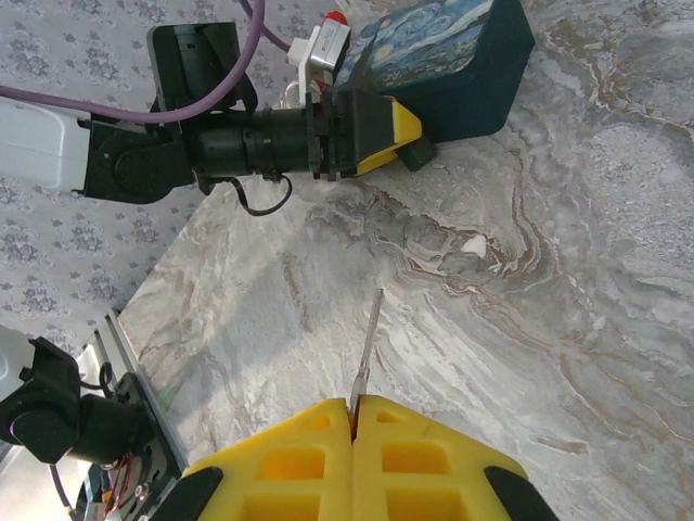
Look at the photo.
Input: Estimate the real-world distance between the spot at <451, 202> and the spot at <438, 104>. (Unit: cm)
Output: 8.1 cm.
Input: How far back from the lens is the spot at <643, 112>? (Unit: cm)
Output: 29.1 cm.
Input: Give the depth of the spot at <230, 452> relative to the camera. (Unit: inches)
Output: 2.7 in.
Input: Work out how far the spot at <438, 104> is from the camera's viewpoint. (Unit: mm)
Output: 349 mm.
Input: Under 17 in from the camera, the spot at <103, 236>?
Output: No.
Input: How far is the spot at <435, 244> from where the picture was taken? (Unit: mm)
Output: 346 mm.
